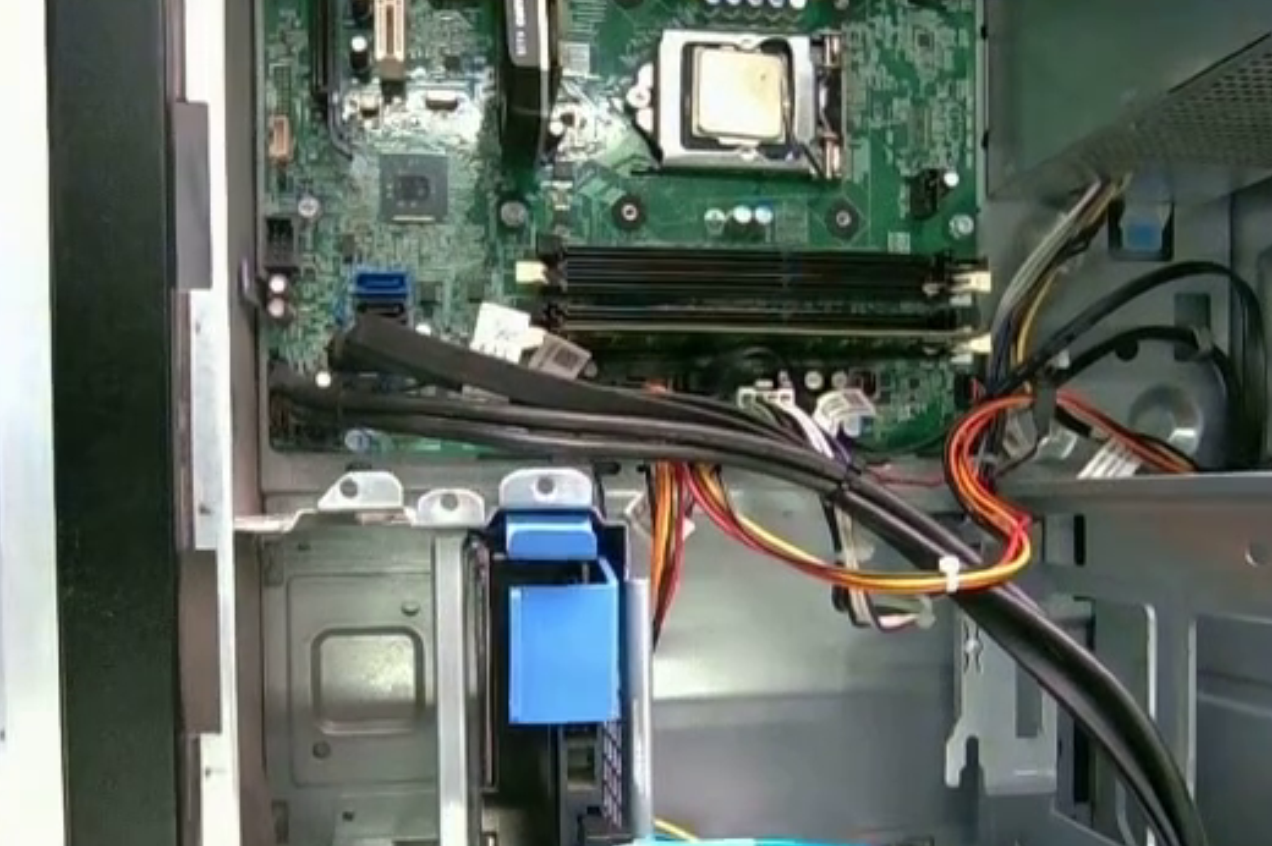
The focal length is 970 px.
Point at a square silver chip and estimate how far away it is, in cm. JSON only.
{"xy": [739, 86], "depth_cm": 32.3}
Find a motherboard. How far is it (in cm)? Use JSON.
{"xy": [612, 155], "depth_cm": 32.5}
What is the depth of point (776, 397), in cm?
30.8
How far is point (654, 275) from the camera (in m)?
0.321
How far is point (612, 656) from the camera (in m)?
0.185
